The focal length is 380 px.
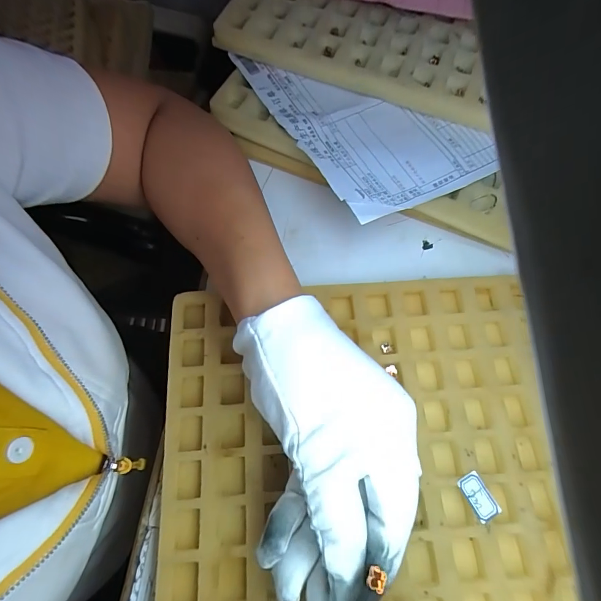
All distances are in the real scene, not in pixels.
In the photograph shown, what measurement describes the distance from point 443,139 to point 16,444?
32.5 cm

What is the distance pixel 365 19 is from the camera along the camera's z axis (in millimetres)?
306

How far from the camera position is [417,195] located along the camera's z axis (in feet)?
0.867

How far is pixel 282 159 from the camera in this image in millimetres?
304

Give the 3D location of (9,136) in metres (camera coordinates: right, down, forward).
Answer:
(-0.153, -0.086, 0.201)

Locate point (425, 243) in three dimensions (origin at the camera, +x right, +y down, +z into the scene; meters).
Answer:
(0.098, -0.045, 0.298)

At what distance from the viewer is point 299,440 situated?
157 mm

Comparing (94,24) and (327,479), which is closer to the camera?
(327,479)

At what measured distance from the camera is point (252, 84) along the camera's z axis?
0.979ft

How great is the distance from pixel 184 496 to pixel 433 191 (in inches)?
9.91

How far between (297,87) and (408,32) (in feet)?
0.324

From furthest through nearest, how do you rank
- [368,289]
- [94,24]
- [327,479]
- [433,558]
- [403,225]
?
[94,24], [403,225], [368,289], [433,558], [327,479]

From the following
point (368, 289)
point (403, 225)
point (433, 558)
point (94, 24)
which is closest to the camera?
point (433, 558)

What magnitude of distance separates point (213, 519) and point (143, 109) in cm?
27.0

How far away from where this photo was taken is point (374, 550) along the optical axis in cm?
15.1

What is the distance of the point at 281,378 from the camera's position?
6.33 inches

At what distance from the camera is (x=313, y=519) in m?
0.157

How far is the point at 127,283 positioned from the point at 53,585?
399 mm

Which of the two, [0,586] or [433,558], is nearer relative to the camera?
[0,586]

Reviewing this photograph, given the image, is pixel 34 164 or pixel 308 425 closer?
pixel 308 425

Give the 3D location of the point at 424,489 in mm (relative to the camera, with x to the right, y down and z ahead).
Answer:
(71, 109, 221)

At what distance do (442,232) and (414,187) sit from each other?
0.053m

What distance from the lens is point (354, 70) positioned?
28.7 centimetres
